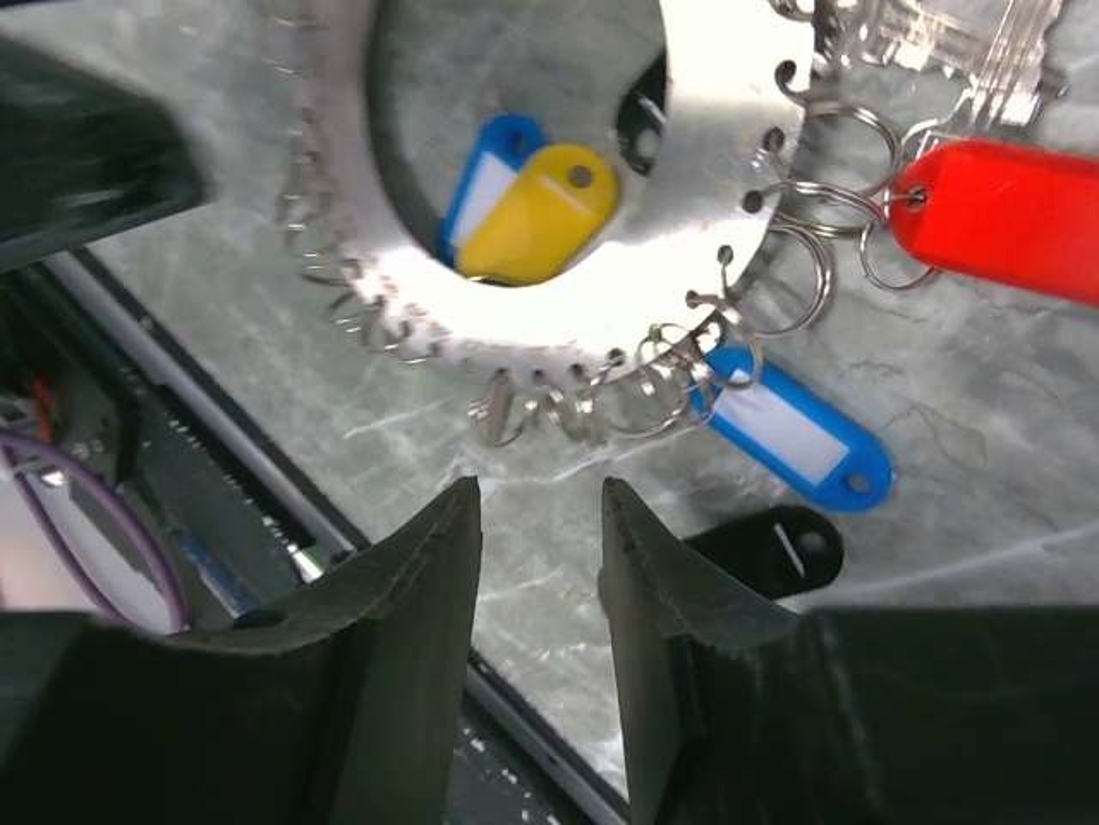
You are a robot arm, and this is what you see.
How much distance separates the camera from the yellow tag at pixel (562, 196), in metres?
Approximately 0.154 m.
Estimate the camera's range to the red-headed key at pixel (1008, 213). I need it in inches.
Approximately 4.5 in.
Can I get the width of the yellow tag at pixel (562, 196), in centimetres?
Approximately 2.1 cm.
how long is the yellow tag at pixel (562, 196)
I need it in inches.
Approximately 1.5 in.
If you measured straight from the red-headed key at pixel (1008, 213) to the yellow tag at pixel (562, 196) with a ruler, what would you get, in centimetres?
Approximately 8.8 cm.
